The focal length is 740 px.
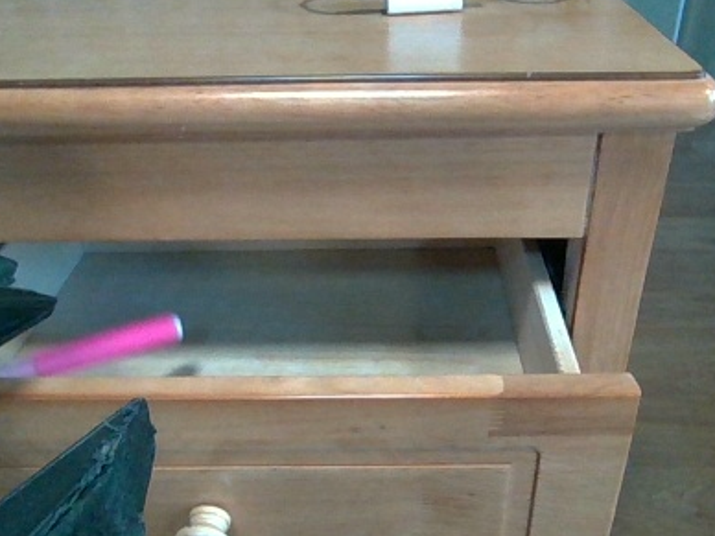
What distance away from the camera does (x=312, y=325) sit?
1.696 feet

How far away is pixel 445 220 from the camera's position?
1.252ft

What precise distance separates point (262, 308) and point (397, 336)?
10.3cm

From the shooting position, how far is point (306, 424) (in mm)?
313

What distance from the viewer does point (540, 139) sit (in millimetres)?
354

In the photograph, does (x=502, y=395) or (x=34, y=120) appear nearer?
(x=502, y=395)

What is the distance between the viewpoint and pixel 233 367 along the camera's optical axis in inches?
19.03

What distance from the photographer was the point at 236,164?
14.48 inches

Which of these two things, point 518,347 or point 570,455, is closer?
point 570,455

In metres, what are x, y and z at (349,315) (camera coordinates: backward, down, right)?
(-0.523, 0.034, -0.006)

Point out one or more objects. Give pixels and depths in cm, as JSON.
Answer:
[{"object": "open drawer", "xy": [343, 385], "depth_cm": 30.8}]

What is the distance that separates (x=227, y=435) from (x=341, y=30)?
23.9cm

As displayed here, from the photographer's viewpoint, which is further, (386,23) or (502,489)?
(386,23)

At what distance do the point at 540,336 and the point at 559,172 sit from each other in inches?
3.96

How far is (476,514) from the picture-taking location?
1.123 feet

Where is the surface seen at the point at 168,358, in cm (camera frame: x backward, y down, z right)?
(-49.3, 6.0, -12.5)

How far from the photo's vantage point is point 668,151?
35.5cm

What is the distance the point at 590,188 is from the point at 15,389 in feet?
0.937
